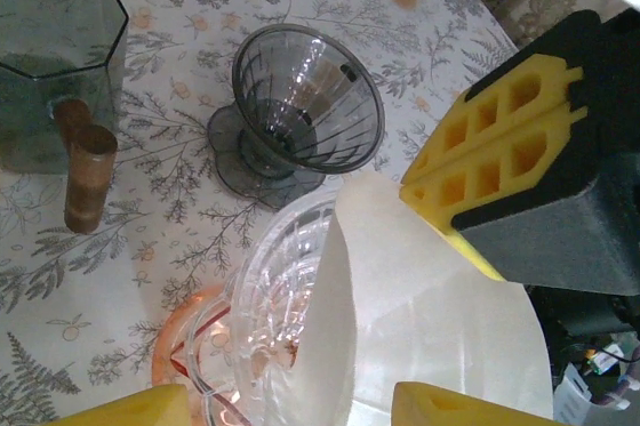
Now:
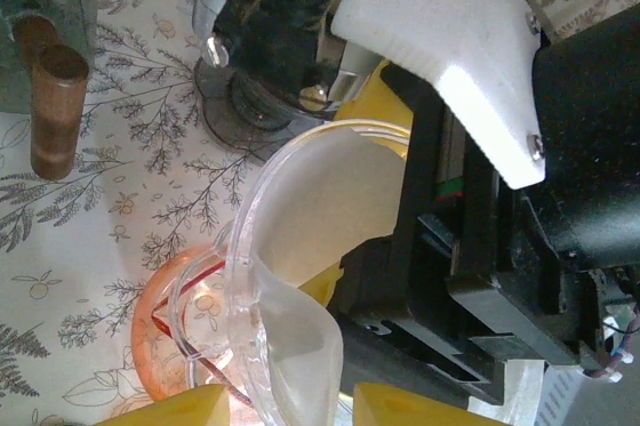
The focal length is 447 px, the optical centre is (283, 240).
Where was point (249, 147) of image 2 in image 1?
[258, 195]
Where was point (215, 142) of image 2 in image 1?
[226, 191]
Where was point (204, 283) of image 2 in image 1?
[218, 323]
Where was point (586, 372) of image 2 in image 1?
[593, 400]
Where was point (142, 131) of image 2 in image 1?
[161, 185]
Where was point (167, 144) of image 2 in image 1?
[183, 195]
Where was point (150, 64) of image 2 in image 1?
[167, 123]
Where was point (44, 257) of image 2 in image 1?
[75, 302]
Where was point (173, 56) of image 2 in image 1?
[187, 115]
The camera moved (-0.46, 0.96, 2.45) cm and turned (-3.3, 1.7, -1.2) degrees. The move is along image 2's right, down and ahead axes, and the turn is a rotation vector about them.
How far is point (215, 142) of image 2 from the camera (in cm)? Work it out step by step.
Match in image 1: (226, 191)
Lens distortion: small
With the camera's turn undone = (226, 191) rotated by (3.3, -1.7, 1.2) degrees = (213, 163)
Shift in y = 163 − 142 = 21 px
Pixels from centre = 163 − 240 = -77 px
Depth = (focal length × move down − pixels from centre × move ahead) / shift = (447 × 0.96 − (-77) × 2.45) / 21 = (429.12 − (-188.65)) / 21 = 617.77 / 21 = 29.4 cm
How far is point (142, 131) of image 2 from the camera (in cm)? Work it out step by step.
Match in image 1: (161, 185)
Lens distortion: small
With the camera's turn undone = (161, 185) rotated by (3.3, -1.7, 1.2) degrees = (147, 155)
Shift in y = 155 − 131 = 24 px
Pixels from centre = 155 − 240 = -85 px
Depth = (focal length × move down − pixels from centre × move ahead) / shift = (447 × 0.96 − (-85) × 2.45) / 24 = (429.12 − (-208.25)) / 24 = 637.37 / 24 = 26.6 cm
